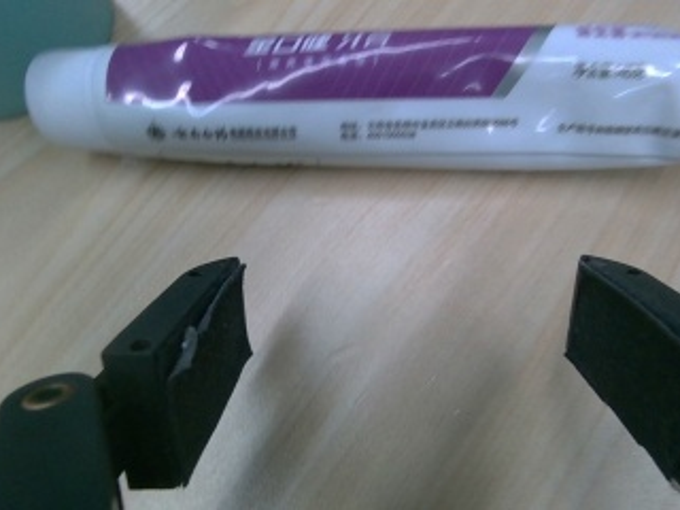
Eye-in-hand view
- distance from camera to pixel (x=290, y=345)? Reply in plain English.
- 123 millimetres, roughly.
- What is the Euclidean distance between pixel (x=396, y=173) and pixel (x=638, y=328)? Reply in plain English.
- Somewhere around 81 millimetres.
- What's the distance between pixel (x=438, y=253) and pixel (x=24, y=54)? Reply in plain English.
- Close to 131 millimetres.
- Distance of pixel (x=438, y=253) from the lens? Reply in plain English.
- 128 millimetres, roughly.
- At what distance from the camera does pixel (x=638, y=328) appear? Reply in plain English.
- That's 71 millimetres.
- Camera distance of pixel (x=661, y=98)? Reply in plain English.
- Approximately 110 millimetres.
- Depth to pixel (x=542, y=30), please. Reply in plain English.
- Estimated at 112 millimetres.
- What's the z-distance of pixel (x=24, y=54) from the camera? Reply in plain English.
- Somewhere near 134 millimetres.
